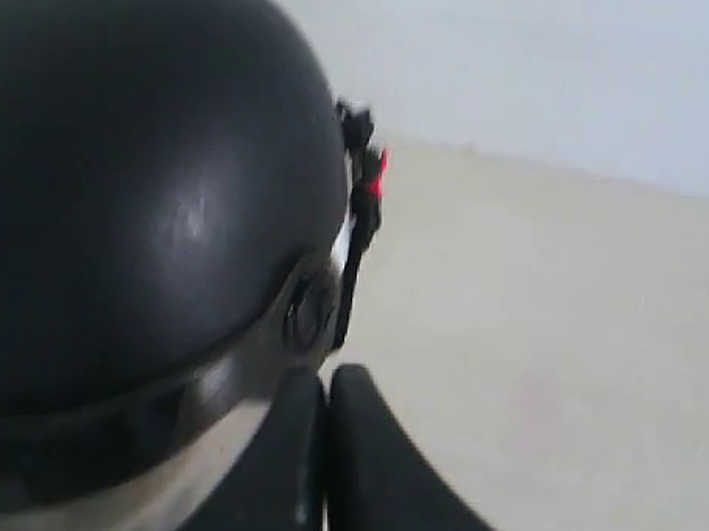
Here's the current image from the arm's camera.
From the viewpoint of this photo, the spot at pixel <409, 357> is 26 in away.
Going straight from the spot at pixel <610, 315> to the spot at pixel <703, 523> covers 7 in.
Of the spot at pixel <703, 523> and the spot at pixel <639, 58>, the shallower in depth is the spot at pixel <703, 523>.
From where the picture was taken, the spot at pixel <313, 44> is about 31 in away.
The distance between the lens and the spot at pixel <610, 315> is 26 in.
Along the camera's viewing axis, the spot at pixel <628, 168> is 29 in out.
